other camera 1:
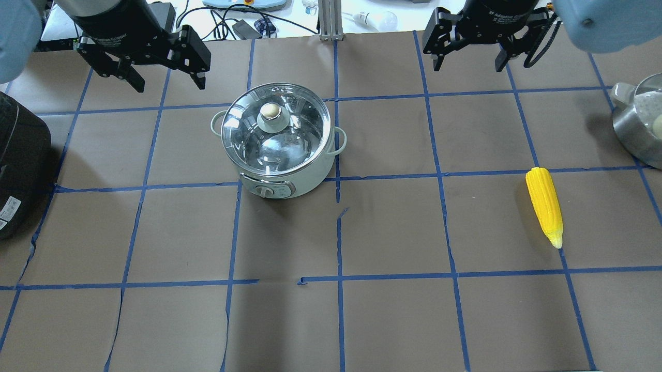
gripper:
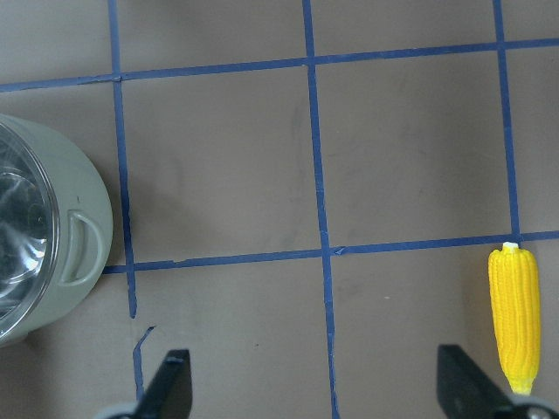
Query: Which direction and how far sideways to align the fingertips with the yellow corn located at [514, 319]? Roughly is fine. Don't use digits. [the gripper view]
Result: Right ten inches.
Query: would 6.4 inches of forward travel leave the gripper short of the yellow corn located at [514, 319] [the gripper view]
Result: Yes.
